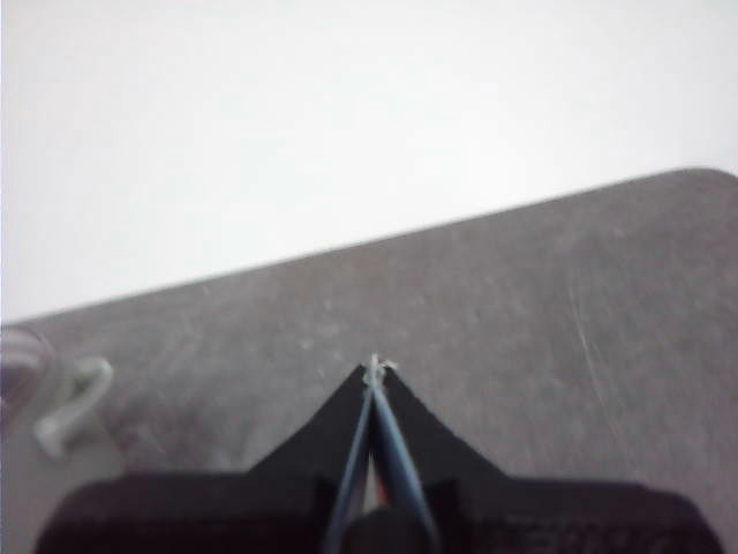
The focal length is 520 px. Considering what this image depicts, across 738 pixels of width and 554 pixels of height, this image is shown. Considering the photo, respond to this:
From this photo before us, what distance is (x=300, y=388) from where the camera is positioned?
487 mm

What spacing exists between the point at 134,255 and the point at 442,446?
82.0cm

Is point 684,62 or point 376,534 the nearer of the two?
point 376,534

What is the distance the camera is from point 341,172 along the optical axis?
0.748 meters

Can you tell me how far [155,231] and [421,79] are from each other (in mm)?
451

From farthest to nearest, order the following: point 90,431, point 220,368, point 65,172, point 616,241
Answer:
point 65,172, point 616,241, point 220,368, point 90,431

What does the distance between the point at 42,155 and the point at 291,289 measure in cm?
40.6

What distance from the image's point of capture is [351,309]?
609mm

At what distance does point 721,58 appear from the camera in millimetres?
677

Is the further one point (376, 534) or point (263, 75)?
point (263, 75)

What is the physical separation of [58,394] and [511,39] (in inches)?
24.75

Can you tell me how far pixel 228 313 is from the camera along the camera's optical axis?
680mm

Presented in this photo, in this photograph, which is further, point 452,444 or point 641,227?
point 641,227

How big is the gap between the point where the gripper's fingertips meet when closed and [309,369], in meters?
0.391

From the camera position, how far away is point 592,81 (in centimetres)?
69.2

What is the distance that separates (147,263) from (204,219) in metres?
0.125

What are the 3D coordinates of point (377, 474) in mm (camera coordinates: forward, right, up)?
(117, 0, -45)

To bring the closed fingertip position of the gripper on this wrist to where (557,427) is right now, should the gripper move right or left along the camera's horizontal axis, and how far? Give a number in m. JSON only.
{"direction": "right", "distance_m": 0.127}

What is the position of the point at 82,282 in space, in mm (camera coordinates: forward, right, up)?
(830, -470, -11)

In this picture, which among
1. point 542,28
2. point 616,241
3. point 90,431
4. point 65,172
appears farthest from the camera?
point 65,172

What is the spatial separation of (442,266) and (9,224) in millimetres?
652

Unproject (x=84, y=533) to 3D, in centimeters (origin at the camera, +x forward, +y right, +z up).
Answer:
(5.2, -2.9, -2.6)

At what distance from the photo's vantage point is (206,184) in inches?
29.80

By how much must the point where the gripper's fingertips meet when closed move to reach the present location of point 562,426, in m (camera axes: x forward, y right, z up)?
(0.236, 0.130, -0.081)

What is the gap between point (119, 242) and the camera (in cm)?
79.8

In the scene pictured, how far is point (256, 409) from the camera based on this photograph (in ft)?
1.557

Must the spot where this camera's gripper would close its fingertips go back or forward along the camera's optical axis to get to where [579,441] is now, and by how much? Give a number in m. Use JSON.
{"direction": "forward", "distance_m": 0.220}
